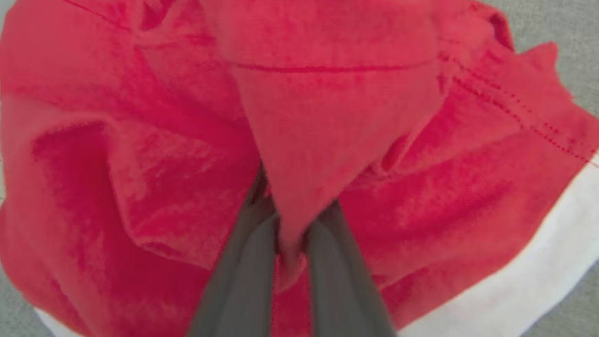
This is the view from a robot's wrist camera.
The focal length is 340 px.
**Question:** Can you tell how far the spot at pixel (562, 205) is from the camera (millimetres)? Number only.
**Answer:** 121

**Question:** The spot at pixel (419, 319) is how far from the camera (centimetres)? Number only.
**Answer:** 11.6

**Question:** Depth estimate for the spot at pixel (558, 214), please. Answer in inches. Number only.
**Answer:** 4.7

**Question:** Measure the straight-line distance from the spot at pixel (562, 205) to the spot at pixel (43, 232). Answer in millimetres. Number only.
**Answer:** 174

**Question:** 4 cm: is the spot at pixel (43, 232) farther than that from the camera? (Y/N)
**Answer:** Y

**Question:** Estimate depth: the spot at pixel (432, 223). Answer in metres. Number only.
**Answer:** 0.121

